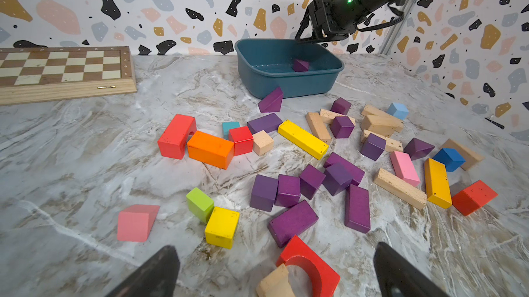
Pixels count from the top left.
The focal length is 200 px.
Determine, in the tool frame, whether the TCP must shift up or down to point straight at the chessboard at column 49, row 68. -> up
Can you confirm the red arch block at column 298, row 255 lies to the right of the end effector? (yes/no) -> Yes.
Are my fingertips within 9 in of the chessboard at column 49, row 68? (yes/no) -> No.
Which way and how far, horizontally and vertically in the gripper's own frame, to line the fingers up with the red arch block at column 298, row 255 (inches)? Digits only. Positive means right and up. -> (0.8, -3.7)
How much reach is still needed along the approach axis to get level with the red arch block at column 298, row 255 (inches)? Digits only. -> 2.6
